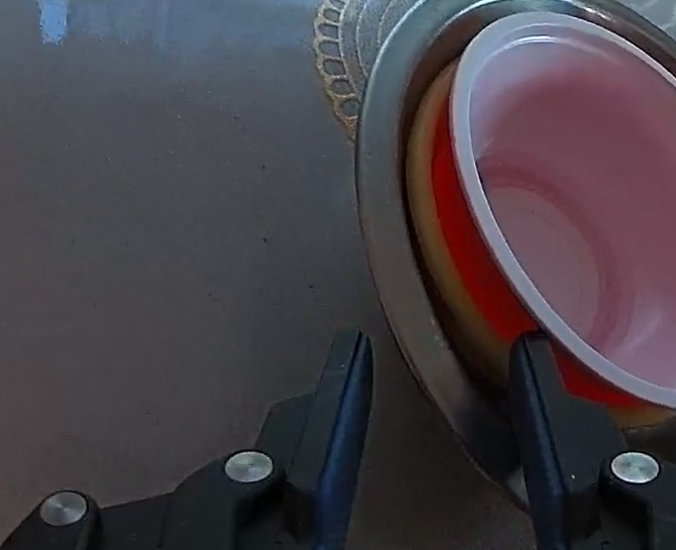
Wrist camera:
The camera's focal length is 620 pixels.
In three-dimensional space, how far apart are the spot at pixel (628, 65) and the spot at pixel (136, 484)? 17.7 centimetres
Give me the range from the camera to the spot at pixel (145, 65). 17.3 centimetres
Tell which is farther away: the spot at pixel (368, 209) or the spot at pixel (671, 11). the spot at pixel (671, 11)
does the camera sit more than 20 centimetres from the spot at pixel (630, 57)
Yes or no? no
